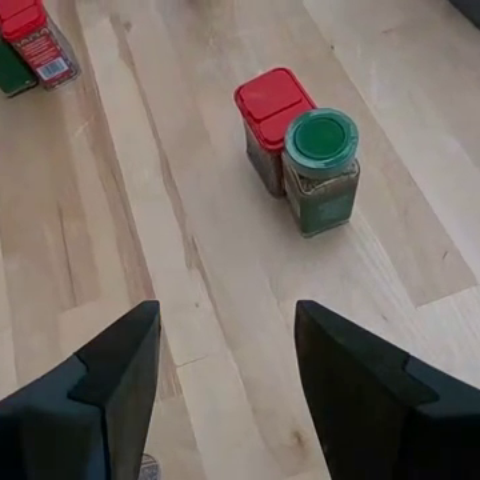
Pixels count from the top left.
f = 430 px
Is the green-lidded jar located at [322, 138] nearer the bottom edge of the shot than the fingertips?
No.

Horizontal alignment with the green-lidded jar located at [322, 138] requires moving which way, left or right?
Right.

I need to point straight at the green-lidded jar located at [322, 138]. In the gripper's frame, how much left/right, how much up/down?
0.073 m right, then 0.022 m up.

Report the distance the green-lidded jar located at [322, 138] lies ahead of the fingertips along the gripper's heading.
0.177 m.

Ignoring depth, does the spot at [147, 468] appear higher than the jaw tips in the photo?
No.

